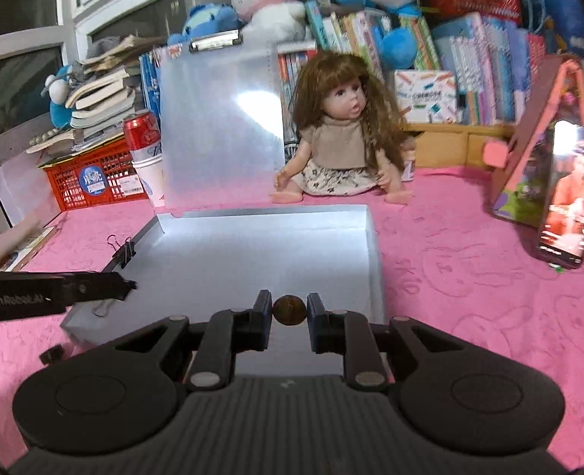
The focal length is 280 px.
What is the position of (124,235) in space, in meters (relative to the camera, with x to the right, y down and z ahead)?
(-0.285, -0.002, 0.422)

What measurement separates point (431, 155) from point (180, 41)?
537 mm

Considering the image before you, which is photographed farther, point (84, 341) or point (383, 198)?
point (383, 198)

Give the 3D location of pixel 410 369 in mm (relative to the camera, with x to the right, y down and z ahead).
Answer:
(31, 35, 65)

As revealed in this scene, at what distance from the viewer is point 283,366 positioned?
20.3 centimetres

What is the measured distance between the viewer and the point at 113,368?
2.09 inches

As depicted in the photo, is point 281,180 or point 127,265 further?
point 281,180

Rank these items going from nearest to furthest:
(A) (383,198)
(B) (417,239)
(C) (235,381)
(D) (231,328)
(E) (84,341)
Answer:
(C) (235,381) → (D) (231,328) → (E) (84,341) → (B) (417,239) → (A) (383,198)

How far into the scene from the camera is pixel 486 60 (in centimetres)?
36.5

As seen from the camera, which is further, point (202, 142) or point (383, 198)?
point (202, 142)

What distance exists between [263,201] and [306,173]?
0.087m

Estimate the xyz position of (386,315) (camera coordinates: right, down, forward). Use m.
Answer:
(0.070, 0.058, 0.196)

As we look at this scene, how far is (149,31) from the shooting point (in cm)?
57.3

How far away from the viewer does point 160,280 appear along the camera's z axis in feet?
1.001

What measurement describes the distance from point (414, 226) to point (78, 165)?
0.726m

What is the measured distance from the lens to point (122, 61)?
1.345ft

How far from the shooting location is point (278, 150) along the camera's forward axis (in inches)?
17.82

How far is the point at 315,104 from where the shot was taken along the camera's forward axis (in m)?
0.374

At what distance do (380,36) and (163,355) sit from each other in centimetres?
58.1

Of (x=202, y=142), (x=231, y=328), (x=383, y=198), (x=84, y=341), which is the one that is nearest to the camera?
(x=231, y=328)

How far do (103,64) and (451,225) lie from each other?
0.699m

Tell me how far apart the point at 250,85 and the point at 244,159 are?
0.439 feet

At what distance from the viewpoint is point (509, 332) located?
0.185m
